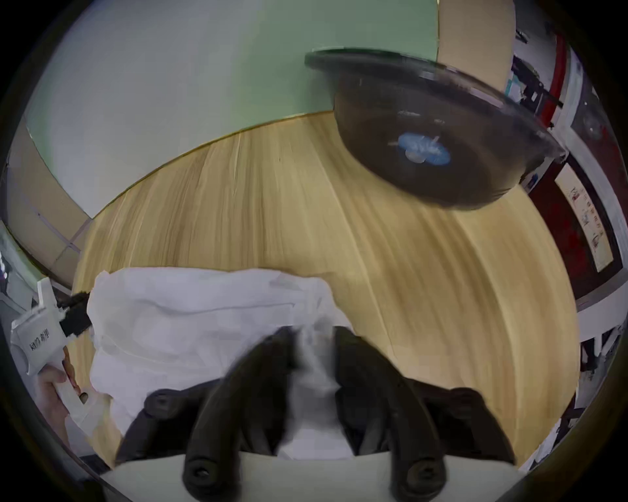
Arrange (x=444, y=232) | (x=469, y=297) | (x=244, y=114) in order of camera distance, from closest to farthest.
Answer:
(x=469, y=297)
(x=444, y=232)
(x=244, y=114)

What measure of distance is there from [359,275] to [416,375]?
10.7cm

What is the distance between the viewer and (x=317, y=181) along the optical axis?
0.764 feet

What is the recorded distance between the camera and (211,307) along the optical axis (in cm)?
16.1

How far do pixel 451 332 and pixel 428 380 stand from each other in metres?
0.048

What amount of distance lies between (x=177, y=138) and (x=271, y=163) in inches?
10.83

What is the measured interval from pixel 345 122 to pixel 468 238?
0.675 feet

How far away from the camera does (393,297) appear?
0.156 meters

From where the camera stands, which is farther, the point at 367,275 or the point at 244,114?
the point at 244,114

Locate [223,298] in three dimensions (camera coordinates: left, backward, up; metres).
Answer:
(0.084, -0.157, -0.044)

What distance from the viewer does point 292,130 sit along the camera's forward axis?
1.013 feet

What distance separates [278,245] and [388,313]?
127 mm

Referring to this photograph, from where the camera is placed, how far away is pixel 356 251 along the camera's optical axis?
18.1 cm

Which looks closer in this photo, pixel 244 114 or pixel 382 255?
pixel 382 255

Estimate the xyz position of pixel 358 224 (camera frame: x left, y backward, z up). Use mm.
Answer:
(-47, -195, 29)

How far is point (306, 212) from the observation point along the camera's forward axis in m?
0.210

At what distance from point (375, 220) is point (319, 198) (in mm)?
71

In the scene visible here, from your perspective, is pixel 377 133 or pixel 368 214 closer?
pixel 377 133

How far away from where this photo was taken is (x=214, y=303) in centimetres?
16.0

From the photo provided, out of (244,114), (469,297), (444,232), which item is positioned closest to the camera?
(469,297)

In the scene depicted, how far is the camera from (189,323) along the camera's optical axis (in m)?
0.156

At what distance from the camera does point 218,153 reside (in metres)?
0.305

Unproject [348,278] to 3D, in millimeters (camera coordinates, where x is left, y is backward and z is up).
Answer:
(-32, -169, -25)
